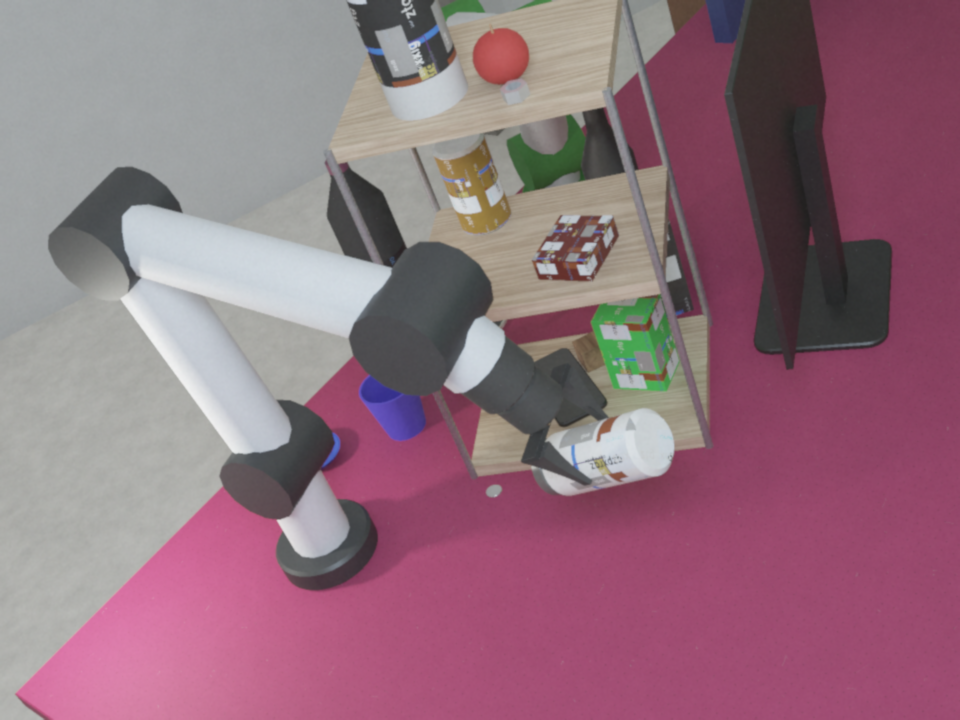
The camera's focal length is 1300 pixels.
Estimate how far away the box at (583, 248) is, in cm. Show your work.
Actual span ≈ 8.3 cm
Endpoints: (539, 248), (611, 248)
Apparent span = 611 − 539 = 72 px
Depth = focal length × actual span / apparent span = 1300 × 8.3 / 72 = 149.9 cm
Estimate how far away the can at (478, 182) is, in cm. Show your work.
Actual span ≈ 6.5 cm
Endpoints: (448, 193), (498, 175)
Apparent span = √((498 − 448)² + (193 − 175)²) = 53 px
Depth = focal length × actual span / apparent span = 1300 × 6.5 / 53 = 159.4 cm
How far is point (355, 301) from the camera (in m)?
1.193
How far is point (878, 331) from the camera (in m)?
1.642
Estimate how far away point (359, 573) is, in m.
1.621
